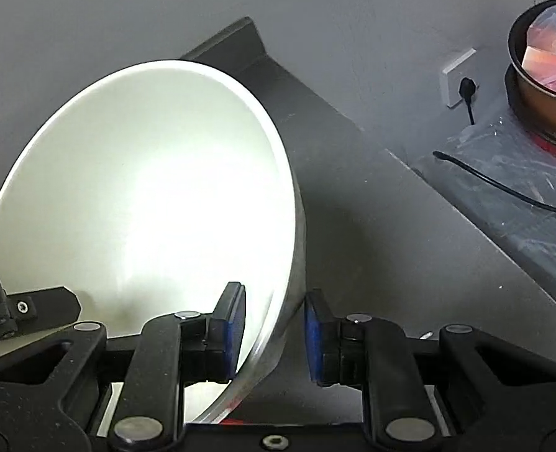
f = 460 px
Determine whether pixel (312, 435) or pixel (394, 81) is closer to the camera.
=> pixel (312, 435)
Determine whether pixel (246, 79) or pixel (24, 44) is closer to the camera.
=> pixel (24, 44)
Determine whether pixel (440, 92) or pixel (128, 19) is closer to the camera.
=> pixel (128, 19)
Say how far pixel (335, 307) is from pixel (128, 19). Use cm. Round it.
=> around 33 cm
Between pixel (246, 79) and pixel (440, 92), what's the distance? Use cm. Round it.
=> around 39 cm
depth of pixel (335, 307)
Use cm. Round it.
=> around 31 cm
